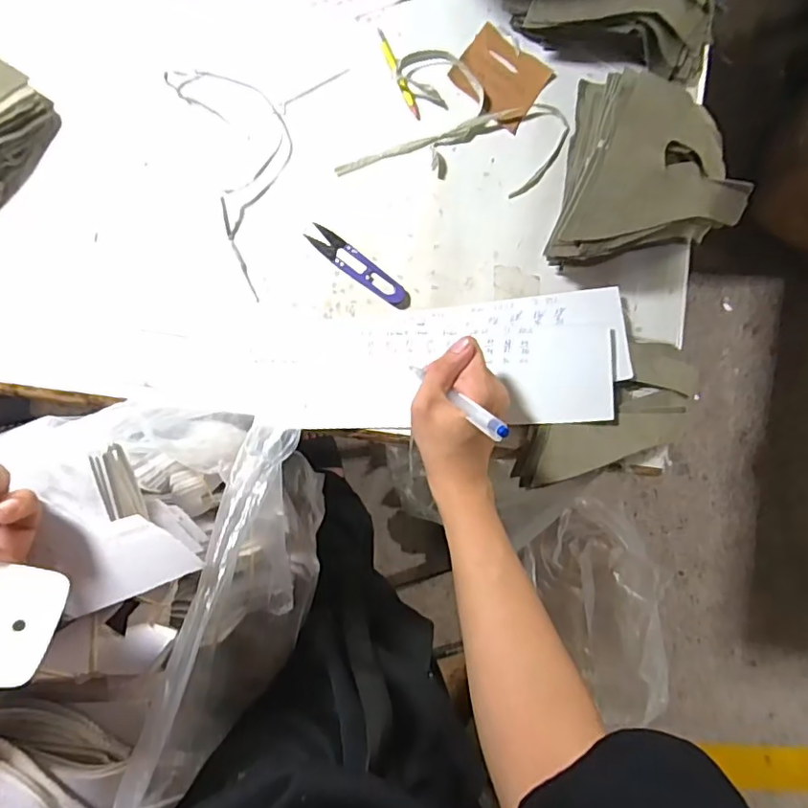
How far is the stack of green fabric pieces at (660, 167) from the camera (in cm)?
51.9
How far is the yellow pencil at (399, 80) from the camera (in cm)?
52.2
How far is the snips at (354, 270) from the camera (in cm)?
50.6
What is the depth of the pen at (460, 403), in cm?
45.0
